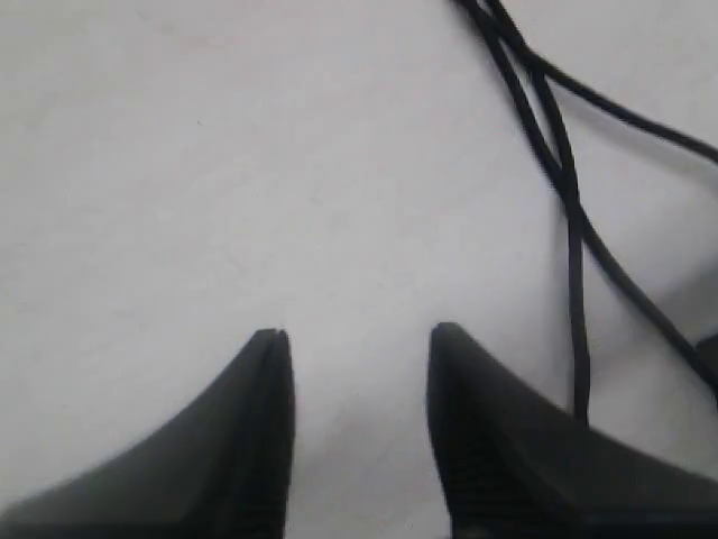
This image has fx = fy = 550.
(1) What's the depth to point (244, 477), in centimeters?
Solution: 7.5 centimeters
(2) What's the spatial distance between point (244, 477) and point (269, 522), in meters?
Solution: 0.028 meters
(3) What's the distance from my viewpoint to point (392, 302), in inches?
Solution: 11.0 inches
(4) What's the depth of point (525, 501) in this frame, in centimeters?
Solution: 6.1 centimeters
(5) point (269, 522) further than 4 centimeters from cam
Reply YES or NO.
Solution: YES
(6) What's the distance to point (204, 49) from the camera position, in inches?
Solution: 12.1 inches
